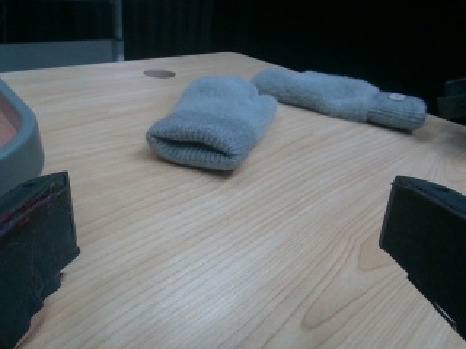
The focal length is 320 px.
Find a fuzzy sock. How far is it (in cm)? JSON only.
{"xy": [338, 96], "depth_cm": 40.1}
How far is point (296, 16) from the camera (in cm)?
81.5
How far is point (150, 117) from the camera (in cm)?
35.0
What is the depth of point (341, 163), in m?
0.298
